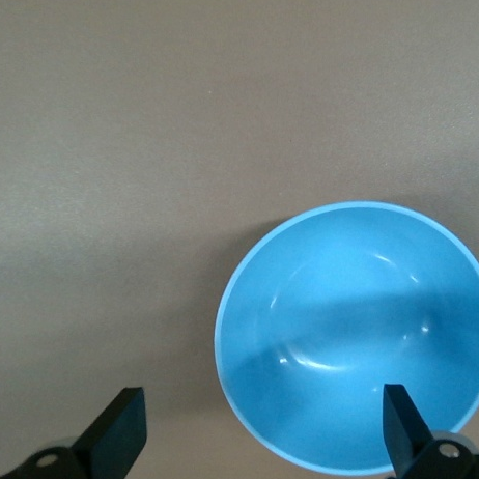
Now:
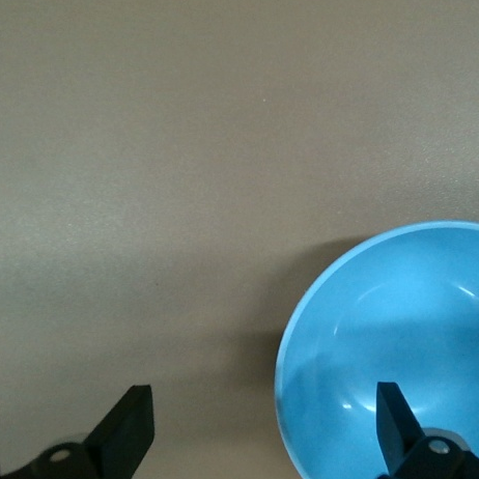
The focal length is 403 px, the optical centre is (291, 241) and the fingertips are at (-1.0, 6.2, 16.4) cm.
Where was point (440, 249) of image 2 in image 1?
[369, 225]
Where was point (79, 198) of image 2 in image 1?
[43, 184]
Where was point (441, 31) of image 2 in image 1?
[370, 26]
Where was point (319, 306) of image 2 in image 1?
[255, 279]
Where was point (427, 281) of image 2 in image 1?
[359, 253]
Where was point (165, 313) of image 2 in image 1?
[127, 287]
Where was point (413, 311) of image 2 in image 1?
[345, 281]
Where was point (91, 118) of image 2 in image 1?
[51, 110]
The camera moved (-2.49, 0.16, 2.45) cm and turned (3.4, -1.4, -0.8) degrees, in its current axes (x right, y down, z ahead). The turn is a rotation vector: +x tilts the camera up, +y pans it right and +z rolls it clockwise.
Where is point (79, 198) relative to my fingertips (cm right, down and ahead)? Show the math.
In image 1: (43, 184)
Lens distortion: small
With the camera's turn undone = (43, 184) rotated by (-3.4, 1.4, 0.8) degrees = (59, 206)
Parallax in x = 59 - 79 = -20 px
Pixels from centre = 59 - 291 = -232 px
Depth = (focal length × move right - pixels from centre × move ahead) / parallax = (403 × (-2.49) - (-232) × 2.45) / (-20) = (-1003.47 - (-568.4)) / (-20) = -435.07 / (-20) = 21.8 cm
Right of the camera = (x - centre x) × depth / focal length = (79 - 291) × 21.8 / 403 = -11.5 cm
Down from the camera = (y - centre y) × depth / focal length = (198 - 241) × 21.8 / 403 = -2.3 cm
From the fingertips = (right, down, depth) - fingertips = (-11.5, -2.3, 21.8) - (-1.0, 6.2, 16.4) = (-10.5, -8.5, 5.4) cm
Is that point where the fingertips would close? no
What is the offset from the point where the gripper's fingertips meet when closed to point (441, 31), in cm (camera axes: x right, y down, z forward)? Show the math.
In image 1: (370, 26)
Lens distortion: small
With the camera's turn undone = (370, 26) rotated by (-3.4, 1.4, 0.8) degrees = (381, 56)
Parallax in x = 381 - 441 = -60 px
Pixels from centre = 381 - 291 = 90 px
Depth = (focal length × move right - pixels from centre × move ahead) / parallax = (403 × (-2.49) - 90 × 2.45) / (-60) = (-1003.47 - 220.5) / (-60) = -1223.97 / (-60) = 20.4 cm
Right of the camera = (x - centre x) × depth / focal length = (441 - 291) × 20.4 / 403 = 7.6 cm
Down from the camera = (y - centre y) × depth / focal length = (31 - 241) × 20.4 / 403 = -10.6 cm
From the fingertips = (right, down, depth) - fingertips = (7.6, -10.6, 20.4) - (-1.0, 6.2, 16.4) = (8.6, -16.8, 4.0) cm
Is that point where the fingertips would close? no
